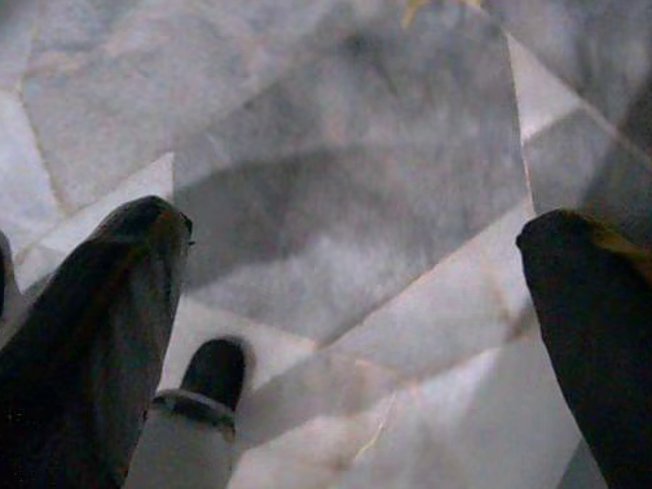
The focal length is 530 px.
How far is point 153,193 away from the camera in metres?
0.625

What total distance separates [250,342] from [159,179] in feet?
0.741

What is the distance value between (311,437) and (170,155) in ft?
1.261

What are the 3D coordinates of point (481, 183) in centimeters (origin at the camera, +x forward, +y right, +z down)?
(68.0, 20.1, -8.0)

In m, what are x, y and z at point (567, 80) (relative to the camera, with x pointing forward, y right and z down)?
(0.697, 0.322, -0.219)

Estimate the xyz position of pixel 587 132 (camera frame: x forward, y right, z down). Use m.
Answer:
(0.700, 0.349, -0.150)

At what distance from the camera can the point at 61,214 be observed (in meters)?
0.614

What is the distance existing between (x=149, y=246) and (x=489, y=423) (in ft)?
2.251

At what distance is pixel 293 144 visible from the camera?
0.648 m

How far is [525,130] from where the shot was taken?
2.257ft

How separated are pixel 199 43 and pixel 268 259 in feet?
0.926

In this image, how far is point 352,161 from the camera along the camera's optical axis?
2.158 feet

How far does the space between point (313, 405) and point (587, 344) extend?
60.2 cm

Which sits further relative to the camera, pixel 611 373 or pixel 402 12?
pixel 402 12

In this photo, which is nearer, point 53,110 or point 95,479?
point 95,479

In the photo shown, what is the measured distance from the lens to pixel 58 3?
618 mm

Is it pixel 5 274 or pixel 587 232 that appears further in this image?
pixel 5 274

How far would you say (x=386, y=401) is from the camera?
0.665 meters

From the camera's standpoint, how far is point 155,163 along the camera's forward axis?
24.72 inches

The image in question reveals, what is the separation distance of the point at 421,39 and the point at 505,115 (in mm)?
148

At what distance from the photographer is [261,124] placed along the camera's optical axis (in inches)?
25.36
